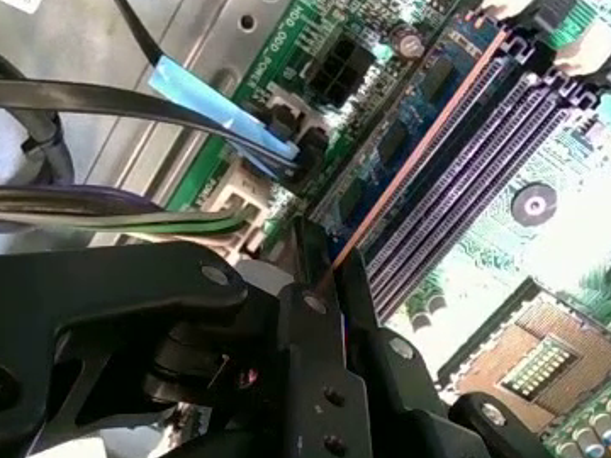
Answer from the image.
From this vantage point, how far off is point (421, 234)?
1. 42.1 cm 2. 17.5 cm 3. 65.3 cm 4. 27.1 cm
2
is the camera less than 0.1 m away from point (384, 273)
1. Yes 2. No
2
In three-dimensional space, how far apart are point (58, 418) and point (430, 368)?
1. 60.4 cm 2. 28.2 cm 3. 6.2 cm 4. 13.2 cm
4
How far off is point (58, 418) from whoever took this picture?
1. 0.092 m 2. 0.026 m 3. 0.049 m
1
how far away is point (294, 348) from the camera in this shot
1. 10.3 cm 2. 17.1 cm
1
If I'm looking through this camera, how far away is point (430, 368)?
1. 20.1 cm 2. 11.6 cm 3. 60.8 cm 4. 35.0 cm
1
